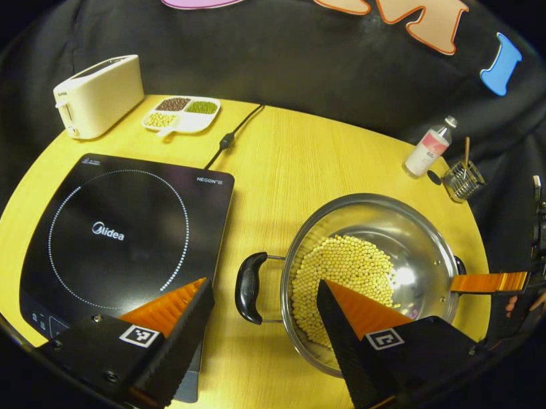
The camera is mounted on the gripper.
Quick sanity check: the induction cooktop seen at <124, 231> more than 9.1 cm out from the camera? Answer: Yes.
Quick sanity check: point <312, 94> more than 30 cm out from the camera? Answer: Yes.
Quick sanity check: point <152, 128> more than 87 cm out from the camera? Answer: No.
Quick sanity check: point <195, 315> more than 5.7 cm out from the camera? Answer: Yes.
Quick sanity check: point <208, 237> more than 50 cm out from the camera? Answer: No.
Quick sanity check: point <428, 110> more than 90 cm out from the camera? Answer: No.
